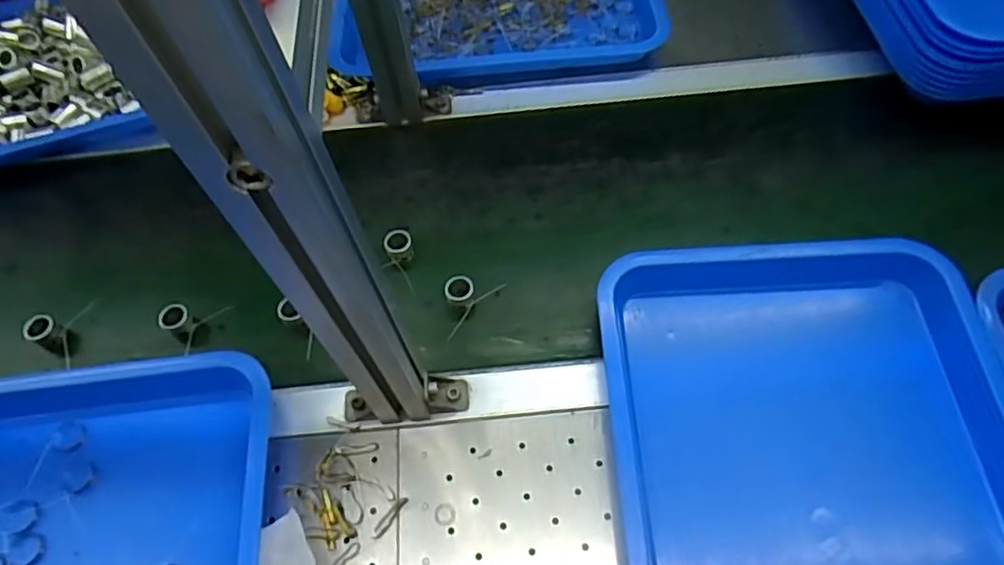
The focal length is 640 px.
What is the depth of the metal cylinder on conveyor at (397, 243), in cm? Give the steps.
Endpoints: (398, 228), (398, 262)
Physical span ≈ 3.3 cm
Apparent span = 262 - 228 = 34 px
Depth = focal length · physical span / apparent span = 640 · 3.3 / 34 = 62.1 cm
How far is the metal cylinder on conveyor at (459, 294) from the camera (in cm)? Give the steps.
Endpoints: (459, 274), (459, 309)
Physical span ≈ 3.1 cm
Apparent span = 309 - 274 = 35 px
Depth = focal length · physical span / apparent span = 640 · 3.1 / 35 = 56.7 cm
